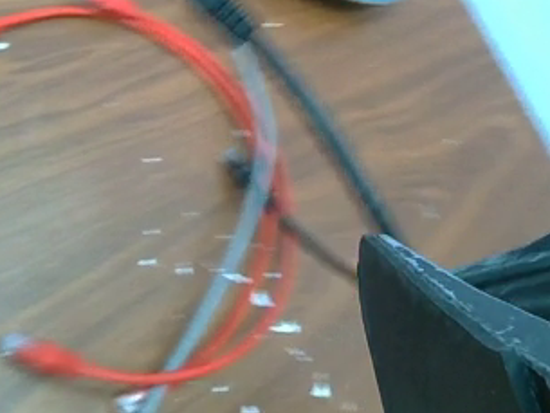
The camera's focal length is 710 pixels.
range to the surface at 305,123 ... 21.5 inches
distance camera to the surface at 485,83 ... 28.2 inches
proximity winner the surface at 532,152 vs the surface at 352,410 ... the surface at 352,410
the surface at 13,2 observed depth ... 16.4 inches
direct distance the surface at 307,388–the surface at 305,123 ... 7.7 inches
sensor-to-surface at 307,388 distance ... 18.6 inches
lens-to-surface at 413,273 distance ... 4.8 inches
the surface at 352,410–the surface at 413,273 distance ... 15.3 inches
